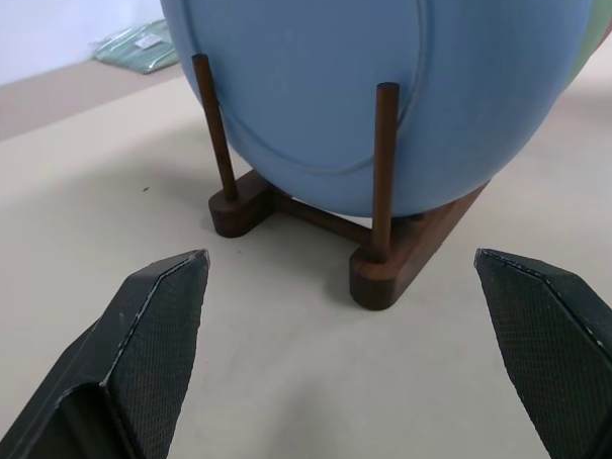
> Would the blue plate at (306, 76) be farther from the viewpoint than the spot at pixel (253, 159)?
no
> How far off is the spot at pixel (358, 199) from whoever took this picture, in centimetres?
17.8 cm
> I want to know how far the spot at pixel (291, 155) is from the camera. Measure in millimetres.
188 mm
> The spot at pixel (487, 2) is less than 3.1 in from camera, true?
no
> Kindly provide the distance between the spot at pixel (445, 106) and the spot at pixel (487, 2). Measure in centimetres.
3.1 cm
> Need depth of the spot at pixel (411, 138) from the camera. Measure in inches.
5.6 in
